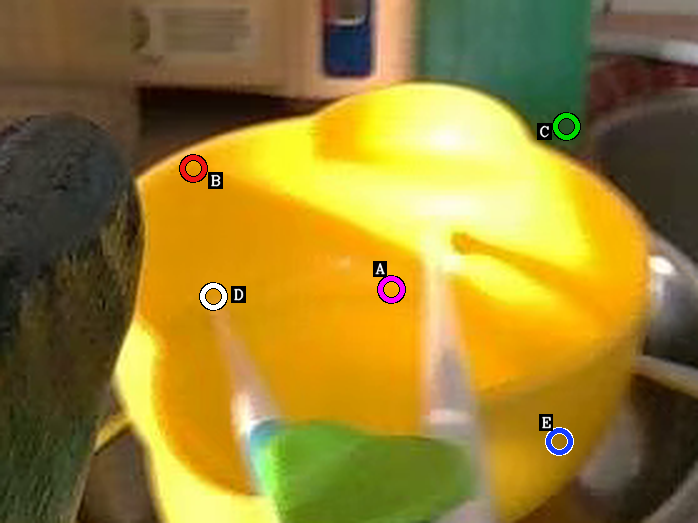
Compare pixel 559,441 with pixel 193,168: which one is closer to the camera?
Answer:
pixel 559,441
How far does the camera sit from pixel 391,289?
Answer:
249 millimetres
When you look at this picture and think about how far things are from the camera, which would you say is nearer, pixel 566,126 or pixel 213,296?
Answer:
pixel 213,296
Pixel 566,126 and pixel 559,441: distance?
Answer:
195 millimetres
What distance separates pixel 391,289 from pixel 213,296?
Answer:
46 millimetres
